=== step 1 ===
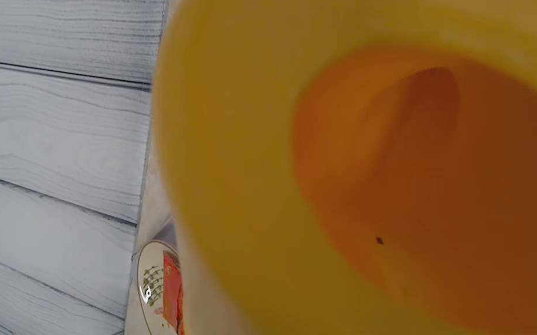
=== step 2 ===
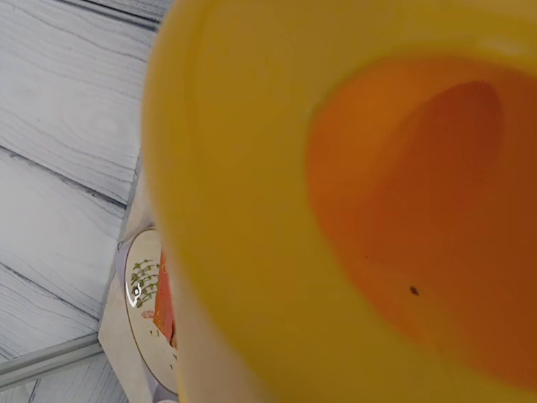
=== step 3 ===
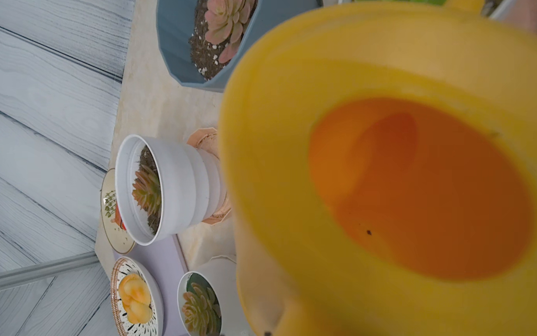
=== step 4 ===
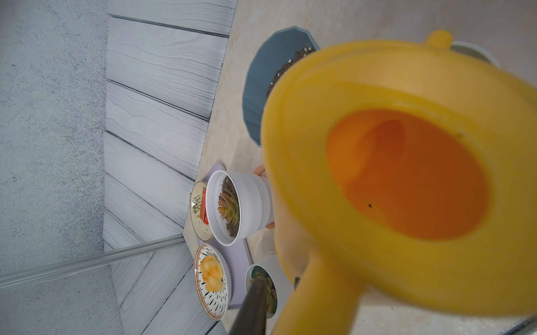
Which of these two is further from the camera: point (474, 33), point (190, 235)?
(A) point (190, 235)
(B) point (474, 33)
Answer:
(A) point (190, 235)
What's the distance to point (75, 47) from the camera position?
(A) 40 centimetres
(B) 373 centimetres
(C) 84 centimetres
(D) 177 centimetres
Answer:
(A) 40 centimetres
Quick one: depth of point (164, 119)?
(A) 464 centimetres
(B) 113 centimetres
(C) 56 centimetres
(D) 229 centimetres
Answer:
(C) 56 centimetres
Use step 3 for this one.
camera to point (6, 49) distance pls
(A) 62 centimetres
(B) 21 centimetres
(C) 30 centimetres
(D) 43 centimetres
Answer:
(D) 43 centimetres
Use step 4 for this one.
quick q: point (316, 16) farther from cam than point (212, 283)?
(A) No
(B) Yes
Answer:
(A) No
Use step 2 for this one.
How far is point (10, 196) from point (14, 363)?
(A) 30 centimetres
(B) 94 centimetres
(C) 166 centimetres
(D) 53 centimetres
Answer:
(A) 30 centimetres
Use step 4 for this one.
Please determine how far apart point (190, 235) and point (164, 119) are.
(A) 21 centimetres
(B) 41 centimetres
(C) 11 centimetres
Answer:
(B) 41 centimetres
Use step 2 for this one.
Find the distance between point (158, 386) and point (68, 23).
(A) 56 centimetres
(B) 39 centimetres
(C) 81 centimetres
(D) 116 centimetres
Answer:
(B) 39 centimetres
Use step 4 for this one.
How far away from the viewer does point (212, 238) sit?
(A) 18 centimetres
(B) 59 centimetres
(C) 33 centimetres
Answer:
(B) 59 centimetres
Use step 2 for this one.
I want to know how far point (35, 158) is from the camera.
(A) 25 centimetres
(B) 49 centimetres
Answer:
(B) 49 centimetres
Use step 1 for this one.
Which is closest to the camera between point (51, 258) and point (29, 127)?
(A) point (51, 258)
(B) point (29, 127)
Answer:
(B) point (29, 127)
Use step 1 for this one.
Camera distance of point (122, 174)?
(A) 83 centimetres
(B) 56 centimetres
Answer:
(B) 56 centimetres
